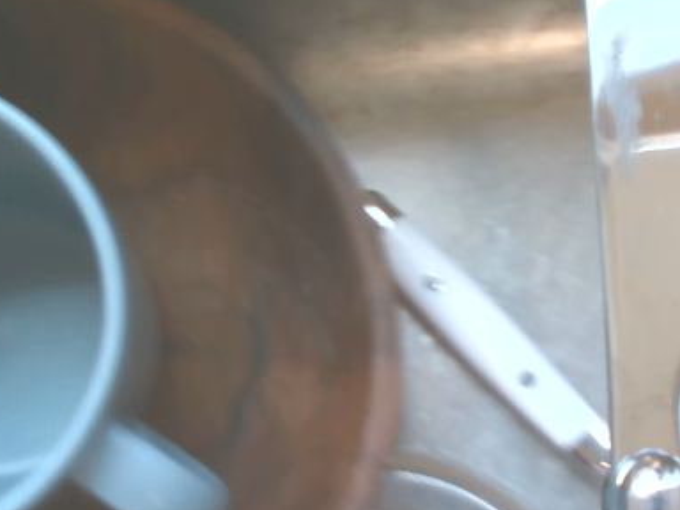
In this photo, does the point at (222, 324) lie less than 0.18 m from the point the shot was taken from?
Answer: No
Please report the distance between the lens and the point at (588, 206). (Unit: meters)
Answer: 0.274
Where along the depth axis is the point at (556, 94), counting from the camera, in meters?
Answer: 0.280
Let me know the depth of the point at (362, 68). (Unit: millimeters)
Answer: 284
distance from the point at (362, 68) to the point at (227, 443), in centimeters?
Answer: 10.3
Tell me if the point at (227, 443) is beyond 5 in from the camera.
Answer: Yes
